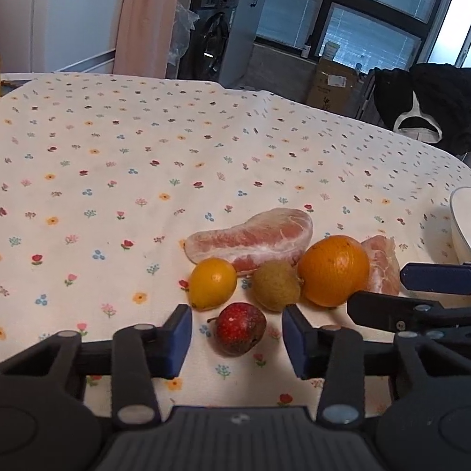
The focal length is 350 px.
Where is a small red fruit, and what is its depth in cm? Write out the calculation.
Position in the image: (241, 323)
Edge pixels: (219, 346), (257, 308)
Apparent span = sqrt((257 - 219)**2 + (346 - 308)**2) = 54 px
Physical span ~ 2.6 cm
Distance = focal length * physical span / apparent span = 350 * 2.6 / 54 = 16.9 cm
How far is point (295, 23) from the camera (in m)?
2.422
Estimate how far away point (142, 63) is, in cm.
105.2
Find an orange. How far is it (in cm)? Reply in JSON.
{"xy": [334, 268], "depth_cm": 18.2}
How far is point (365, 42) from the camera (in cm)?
236.0
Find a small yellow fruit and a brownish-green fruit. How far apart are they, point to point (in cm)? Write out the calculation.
Small yellow fruit: at (212, 283), depth ~ 17.6 cm
Brownish-green fruit: at (274, 281), depth ~ 18.3 cm
Difference across the image ~ 3.2 cm
Depth difference = 18.3 - 17.6 = 0.7 cm
Total distance = sqrt(difference across the image**2 + depth difference**2) = sqrt(3.2**2 + 0.7**2) = 3.3 cm
